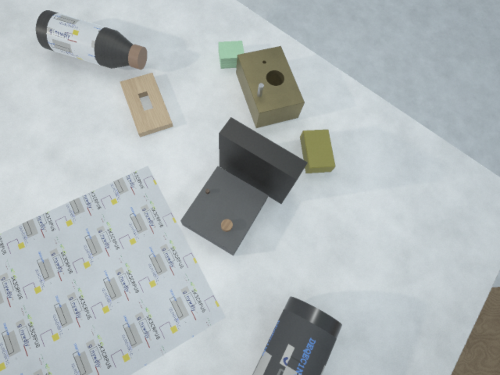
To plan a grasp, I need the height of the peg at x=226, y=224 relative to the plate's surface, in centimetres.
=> 0.8 cm
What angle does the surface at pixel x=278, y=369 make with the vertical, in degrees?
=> 59 deg
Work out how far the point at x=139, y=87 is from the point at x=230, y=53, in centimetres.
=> 13.6 cm
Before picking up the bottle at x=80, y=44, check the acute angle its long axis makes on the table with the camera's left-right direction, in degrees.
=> 16 deg
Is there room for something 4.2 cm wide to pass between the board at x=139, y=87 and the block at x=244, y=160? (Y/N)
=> Y
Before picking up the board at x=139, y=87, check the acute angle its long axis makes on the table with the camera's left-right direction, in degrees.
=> 67 deg
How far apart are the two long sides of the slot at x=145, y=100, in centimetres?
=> 1.2 cm
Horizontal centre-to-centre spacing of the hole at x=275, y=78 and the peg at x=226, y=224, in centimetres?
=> 20.7 cm
